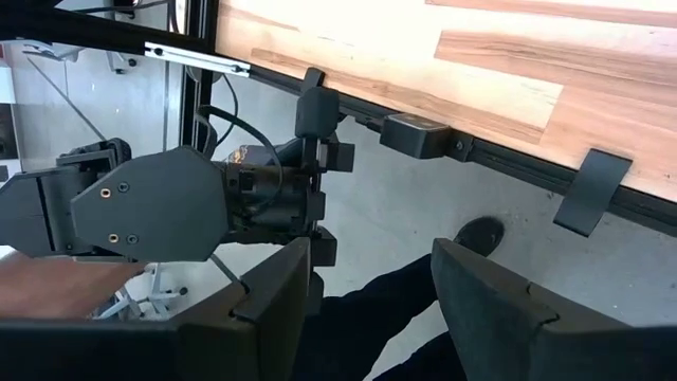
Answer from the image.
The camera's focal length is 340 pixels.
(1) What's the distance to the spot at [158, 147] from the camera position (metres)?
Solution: 2.872 meters
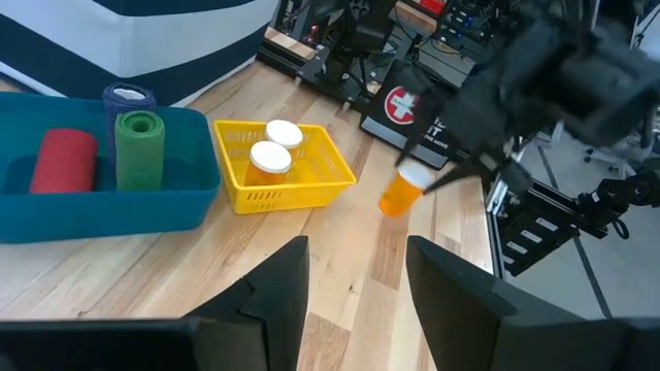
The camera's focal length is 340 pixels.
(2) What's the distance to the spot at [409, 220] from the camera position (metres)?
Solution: 0.496 meters
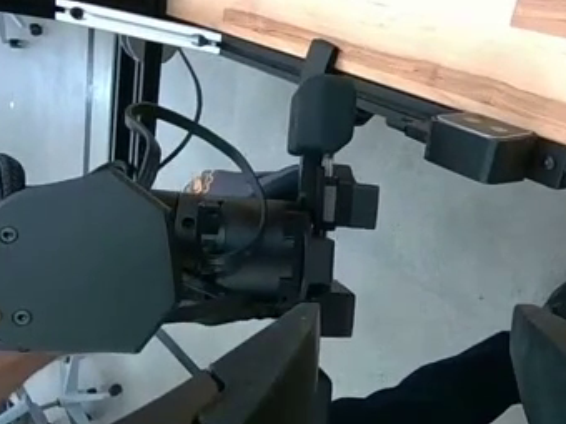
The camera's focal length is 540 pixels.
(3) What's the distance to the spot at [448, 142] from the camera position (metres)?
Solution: 0.285 meters
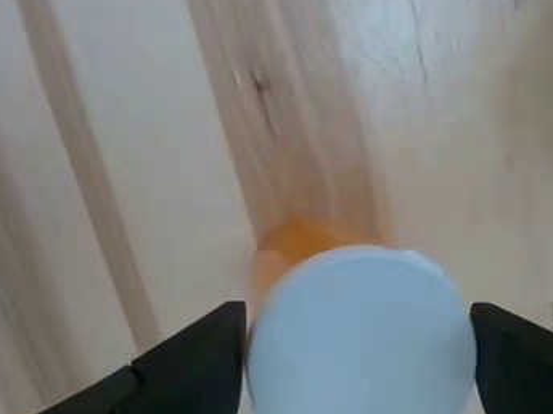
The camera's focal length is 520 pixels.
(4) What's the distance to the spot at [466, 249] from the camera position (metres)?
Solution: 0.166 meters
